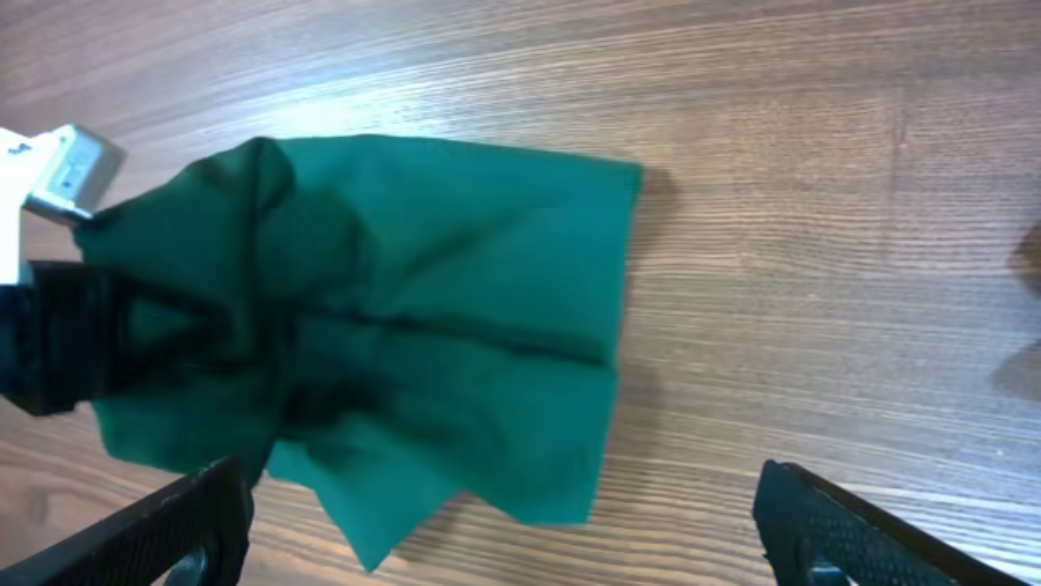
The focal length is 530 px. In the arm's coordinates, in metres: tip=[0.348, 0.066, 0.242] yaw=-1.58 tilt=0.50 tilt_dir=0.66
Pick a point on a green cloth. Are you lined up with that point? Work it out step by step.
Green cloth: at (407, 261)
Going straight down, the gripper lands at: (644, 330)
Offset right in the picture ≈ -0.167 m
Offset up in the picture ≈ 0.043 m
Picture right, in the arm's axes = (cos(yaw), sin(yaw)) = (cos(-1.58), sin(-1.58)) = (-0.009, -1.000)
Picture up, in the arm's axes = (-sin(yaw), cos(yaw)) = (1.000, -0.009)
Move = offset right × picture right + offset up × picture up = -0.167 × (-0.009, -1.000) + 0.043 × (1.000, -0.009) = (0.045, 0.167) m
New position = tip + move = (0.348, 0.066) + (0.045, 0.167) = (0.393, 0.233) m
Length of the move = √(0.045² + 0.167²) = 0.173 m
Lined up (within 0.02 m)? 0.173 ≥ 0.02, so no
